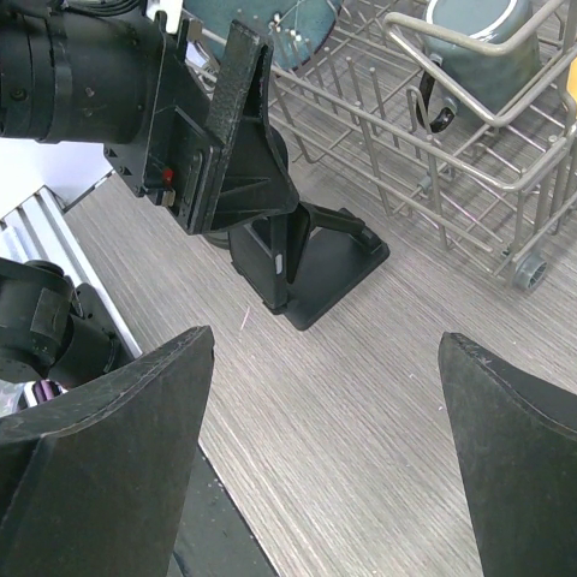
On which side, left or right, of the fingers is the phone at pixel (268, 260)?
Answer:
left
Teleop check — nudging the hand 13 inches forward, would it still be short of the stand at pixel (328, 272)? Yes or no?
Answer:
No
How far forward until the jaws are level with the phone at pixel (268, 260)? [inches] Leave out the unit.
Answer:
6.3
